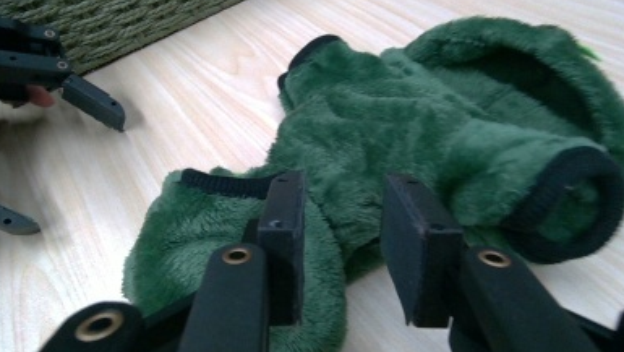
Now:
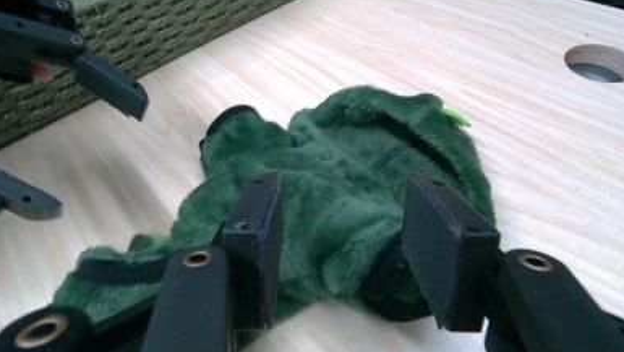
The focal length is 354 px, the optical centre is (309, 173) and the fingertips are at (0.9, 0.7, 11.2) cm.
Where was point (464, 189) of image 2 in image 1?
[598, 128]
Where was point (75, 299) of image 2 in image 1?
[187, 204]
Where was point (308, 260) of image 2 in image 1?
[437, 187]
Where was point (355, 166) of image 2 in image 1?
[464, 101]
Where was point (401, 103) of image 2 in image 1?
[526, 29]
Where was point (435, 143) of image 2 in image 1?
[571, 72]
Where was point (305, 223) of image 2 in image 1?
[433, 144]
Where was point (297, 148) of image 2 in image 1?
[399, 79]
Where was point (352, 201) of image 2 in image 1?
[489, 124]
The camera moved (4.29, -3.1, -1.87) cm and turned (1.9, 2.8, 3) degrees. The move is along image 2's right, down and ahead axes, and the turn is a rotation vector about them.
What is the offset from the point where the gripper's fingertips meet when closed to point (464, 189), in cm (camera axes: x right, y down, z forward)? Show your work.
Match in image 1: (598, 128)
Lens distortion: small
Without the rotation = (598, 128) rotated by (-1.9, -2.8, -3) degrees = (567, 127)
Disparity in x = 567 - 464 = 103 px
Pixels from centre = 567 - 309 = 258 px
Depth = (focal length · move right - pixels from centre · move ahead) / disparity = (354 · 4.29 - 258 · (-1.87)) / 103 = (1518.66 - (-482.46)) / 103 = 2001.12 / 103 = 19.4 cm
Right of the camera = (x - centre x) · depth / focal length = (464 - 309) · 19.4 / 354 = 8.5 cm
Down from the camera = (y - centre y) · depth / focal length = (189 - 173) · 19.4 / 354 = 0.9 cm
From the fingertips = (right, down, depth) - fingertips = (8.5, 0.9, 19.4) - (0.9, 0.7, 11.2) = (7.6, 0.2, 8.2) cm
Between the fingers? no
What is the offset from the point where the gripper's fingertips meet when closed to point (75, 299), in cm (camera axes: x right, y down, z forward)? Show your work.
Match in image 1: (187, 204)
Lens distortion: small
Without the rotation = (187, 204) rotated by (-1.9, -2.8, -3) degrees = (169, 223)
Disparity in x = 169 - 75 = 94 px
Pixels from centre = 169 - 309 = -140 px
Depth = (focal length · move right - pixels from centre · move ahead) / disparity = (354 · 4.29 - (-140) · (-1.87)) / 94 = (1518.66 - 261.8) / 94 = 1256.86 / 94 = 13.4 cm
Right of the camera = (x - centre x) · depth / focal length = (75 - 309) · 13.4 / 354 = -8.9 cm
Down from the camera = (y - centre y) · depth / focal length = (299 - 173) · 13.4 / 354 = 4.8 cm
From the fingertips = (right, down, depth) - fingertips = (-8.9, 4.8, 13.4) - (0.9, 0.7, 11.2) = (-9.8, 4.1, 2.2) cm
Between the fingers? no
